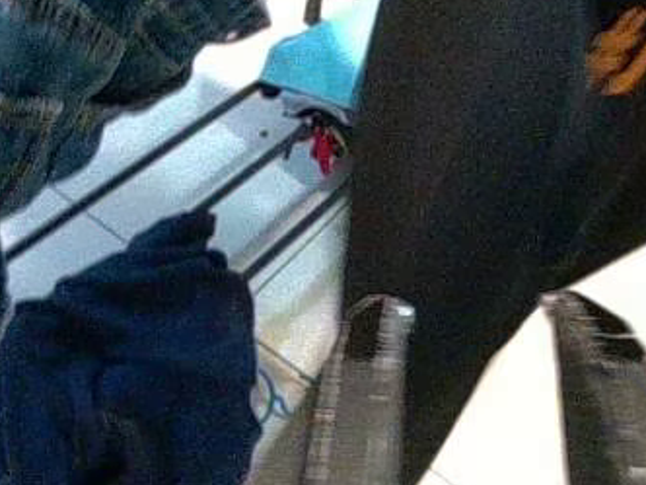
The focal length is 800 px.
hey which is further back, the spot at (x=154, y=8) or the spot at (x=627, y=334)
The farther one is the spot at (x=154, y=8).
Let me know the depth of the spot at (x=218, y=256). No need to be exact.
Looks like 42 inches.
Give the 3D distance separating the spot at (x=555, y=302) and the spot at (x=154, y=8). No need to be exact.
I'd say 11 inches.
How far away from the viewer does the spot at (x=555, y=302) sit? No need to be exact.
About 4 inches from the camera.
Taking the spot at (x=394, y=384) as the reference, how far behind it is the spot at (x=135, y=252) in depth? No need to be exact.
Looks like 39 inches.
